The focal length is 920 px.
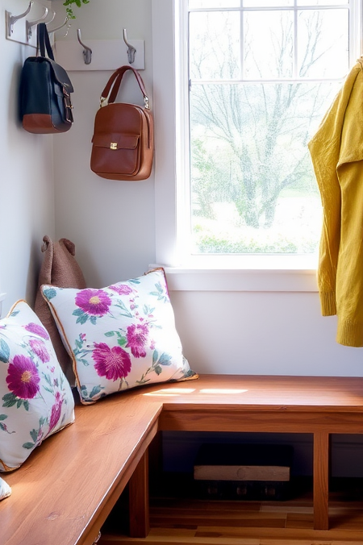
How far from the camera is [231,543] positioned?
3.10 metres

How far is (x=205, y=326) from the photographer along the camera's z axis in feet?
11.9

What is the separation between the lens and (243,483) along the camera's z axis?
3482 mm

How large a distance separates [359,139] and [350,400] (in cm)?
93

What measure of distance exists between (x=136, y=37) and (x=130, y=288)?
0.98m

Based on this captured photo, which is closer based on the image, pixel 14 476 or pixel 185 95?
pixel 14 476

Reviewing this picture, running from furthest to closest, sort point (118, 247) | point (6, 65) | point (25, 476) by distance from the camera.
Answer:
point (118, 247) → point (6, 65) → point (25, 476)

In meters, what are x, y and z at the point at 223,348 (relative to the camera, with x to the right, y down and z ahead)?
(0.17, 0.30, 3.65)

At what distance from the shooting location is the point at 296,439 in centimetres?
368

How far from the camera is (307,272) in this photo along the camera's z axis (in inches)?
139

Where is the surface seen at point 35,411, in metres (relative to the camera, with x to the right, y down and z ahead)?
(-0.41, 0.40, 2.66)

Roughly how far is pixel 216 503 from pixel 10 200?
136 cm

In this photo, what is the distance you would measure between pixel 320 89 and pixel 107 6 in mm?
891

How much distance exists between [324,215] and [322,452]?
85 centimetres

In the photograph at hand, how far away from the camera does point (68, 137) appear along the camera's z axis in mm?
3674

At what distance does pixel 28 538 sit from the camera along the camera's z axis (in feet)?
6.99

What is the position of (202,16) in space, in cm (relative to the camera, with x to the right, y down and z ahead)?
(8, -101, 360)

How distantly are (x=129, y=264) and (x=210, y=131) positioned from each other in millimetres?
621

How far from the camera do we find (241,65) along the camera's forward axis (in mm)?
3590

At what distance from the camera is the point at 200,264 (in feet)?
12.1

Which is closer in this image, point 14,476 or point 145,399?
point 14,476

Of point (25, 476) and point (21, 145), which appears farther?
point (21, 145)

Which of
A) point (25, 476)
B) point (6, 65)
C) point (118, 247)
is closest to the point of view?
point (25, 476)
